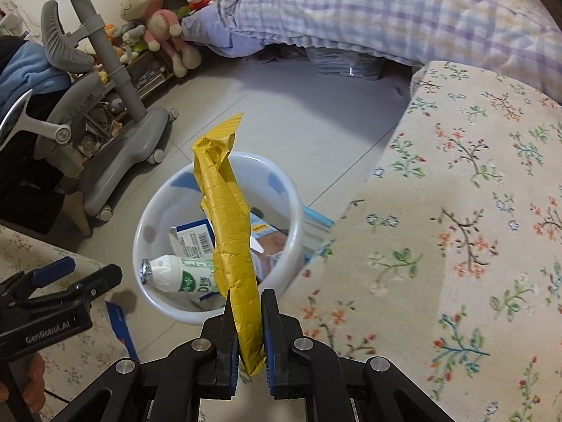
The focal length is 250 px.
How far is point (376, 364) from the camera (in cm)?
6.4
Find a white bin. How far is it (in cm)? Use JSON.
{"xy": [166, 213], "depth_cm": 29.4}
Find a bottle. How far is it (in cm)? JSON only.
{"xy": [170, 273], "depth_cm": 22.5}
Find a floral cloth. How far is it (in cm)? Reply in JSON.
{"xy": [442, 271], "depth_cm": 12.2}
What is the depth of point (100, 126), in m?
1.21
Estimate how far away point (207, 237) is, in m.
0.29
